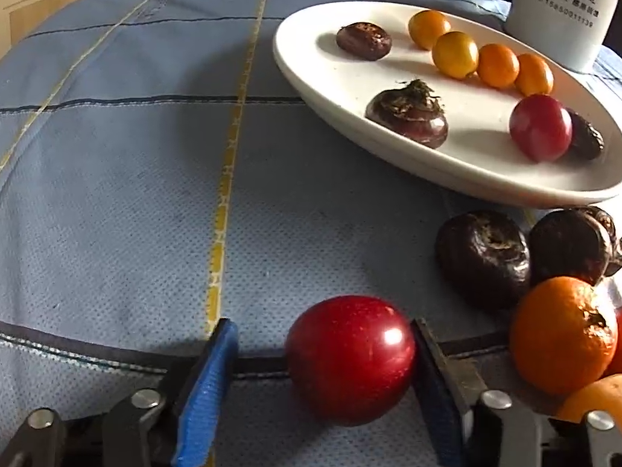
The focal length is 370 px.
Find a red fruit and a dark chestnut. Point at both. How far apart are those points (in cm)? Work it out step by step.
Red fruit: at (350, 350), depth: about 9.2 cm
Dark chestnut: at (481, 249), depth: about 13.7 cm
Difference in the image plane: about 6.1 cm
Depth difference = 13.7 - 9.2 = 4.5 cm
Total distance = sqrt(difference in the image plane^2 + depth difference^2) = sqrt(6.1^2 + 4.5^2) = 7.6 cm
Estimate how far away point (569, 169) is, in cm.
19.8
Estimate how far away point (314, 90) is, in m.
0.16
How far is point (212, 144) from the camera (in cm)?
19.2
